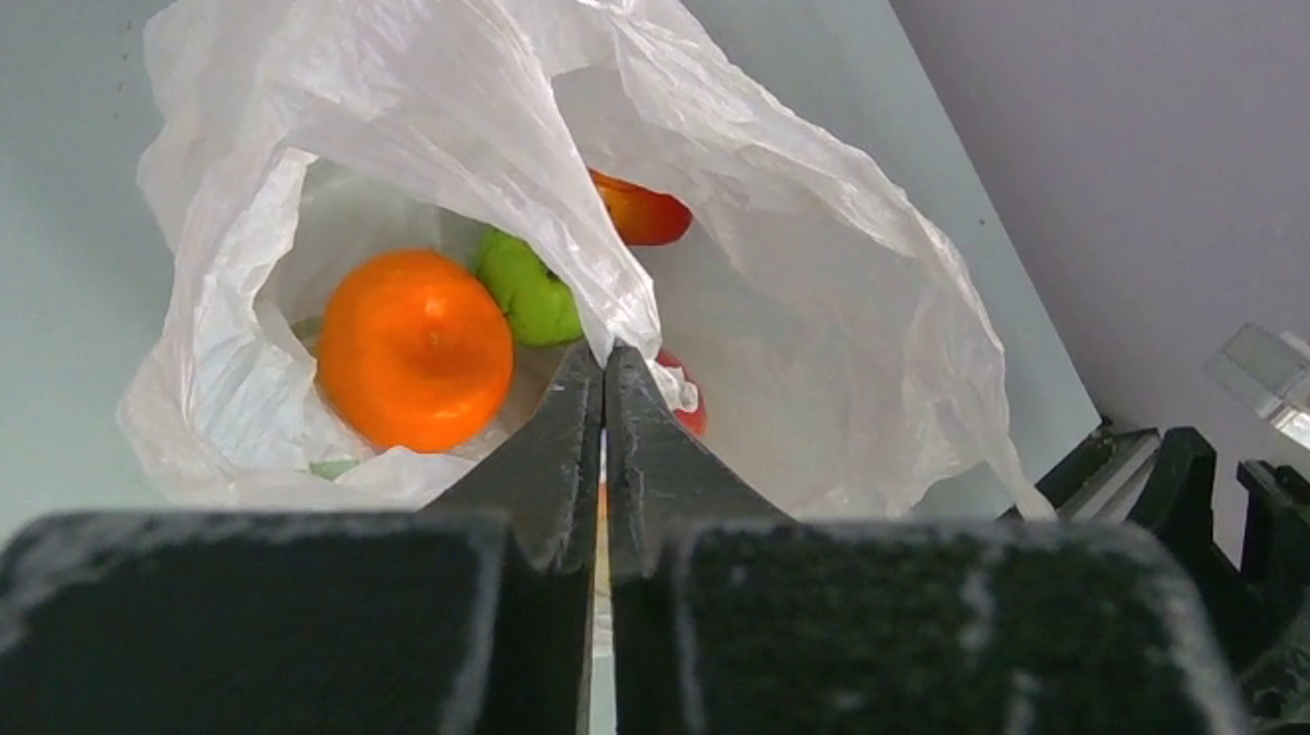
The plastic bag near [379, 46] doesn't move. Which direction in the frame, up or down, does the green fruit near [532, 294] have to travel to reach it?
up
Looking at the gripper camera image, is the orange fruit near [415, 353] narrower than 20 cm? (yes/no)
yes
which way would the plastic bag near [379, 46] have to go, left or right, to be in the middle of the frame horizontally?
right
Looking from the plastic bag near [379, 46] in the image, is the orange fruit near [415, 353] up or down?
down
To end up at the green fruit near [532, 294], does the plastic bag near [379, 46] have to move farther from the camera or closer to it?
farther
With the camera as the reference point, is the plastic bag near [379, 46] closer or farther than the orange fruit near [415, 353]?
closer
